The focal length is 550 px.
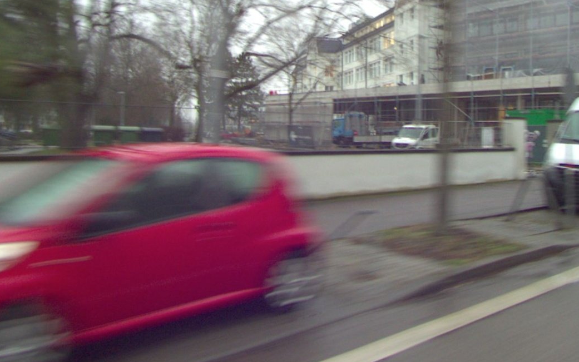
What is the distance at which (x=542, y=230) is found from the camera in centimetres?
887

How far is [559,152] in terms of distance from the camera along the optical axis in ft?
36.7

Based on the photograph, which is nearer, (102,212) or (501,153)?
(102,212)

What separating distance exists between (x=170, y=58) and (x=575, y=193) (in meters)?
13.5

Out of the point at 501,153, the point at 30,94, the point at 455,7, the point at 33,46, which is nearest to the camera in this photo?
the point at 455,7

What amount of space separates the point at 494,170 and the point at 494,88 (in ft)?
123

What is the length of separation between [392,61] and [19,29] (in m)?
13.5

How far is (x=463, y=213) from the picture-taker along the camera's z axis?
33.0ft

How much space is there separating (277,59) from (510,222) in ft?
65.9

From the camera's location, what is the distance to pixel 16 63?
9932mm

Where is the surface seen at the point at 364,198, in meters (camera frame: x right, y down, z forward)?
(1.60, 0.33, 11.87)

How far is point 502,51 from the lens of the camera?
47.6m

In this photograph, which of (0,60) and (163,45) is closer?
(0,60)

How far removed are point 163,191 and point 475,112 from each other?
51502mm

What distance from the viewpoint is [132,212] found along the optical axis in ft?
17.4

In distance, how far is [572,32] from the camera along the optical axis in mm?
43017

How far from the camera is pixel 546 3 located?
146 feet

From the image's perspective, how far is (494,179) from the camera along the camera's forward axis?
1602 centimetres

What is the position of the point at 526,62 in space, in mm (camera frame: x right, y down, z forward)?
(20080, -9715, 46014)

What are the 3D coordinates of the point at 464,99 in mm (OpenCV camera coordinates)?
(16820, -7528, 52494)

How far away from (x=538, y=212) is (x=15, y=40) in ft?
38.9

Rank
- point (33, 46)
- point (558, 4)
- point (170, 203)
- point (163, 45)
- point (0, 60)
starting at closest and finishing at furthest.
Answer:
1. point (170, 203)
2. point (0, 60)
3. point (33, 46)
4. point (163, 45)
5. point (558, 4)

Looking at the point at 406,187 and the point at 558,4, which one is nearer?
the point at 406,187
